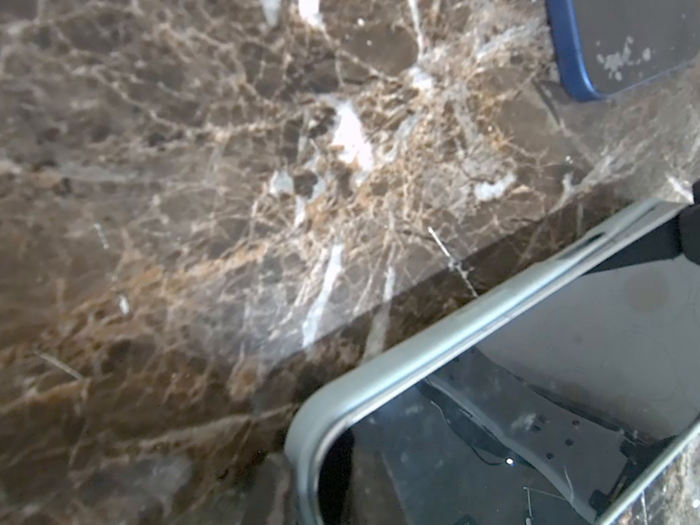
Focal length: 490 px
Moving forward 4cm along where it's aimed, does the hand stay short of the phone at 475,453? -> no
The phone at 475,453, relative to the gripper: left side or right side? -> right
